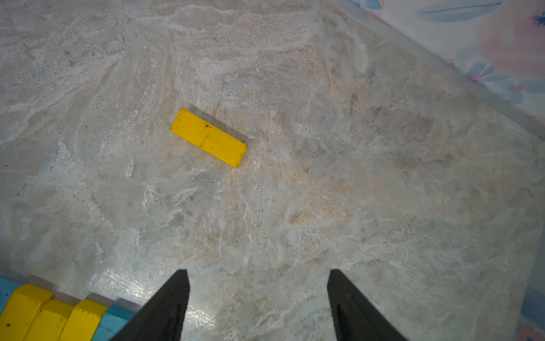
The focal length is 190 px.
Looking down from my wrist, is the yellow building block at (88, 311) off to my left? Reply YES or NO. YES
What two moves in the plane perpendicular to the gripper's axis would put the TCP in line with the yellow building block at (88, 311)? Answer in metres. 0.186 left, 0.129 down
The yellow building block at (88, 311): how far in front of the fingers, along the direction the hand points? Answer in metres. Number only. 0.056
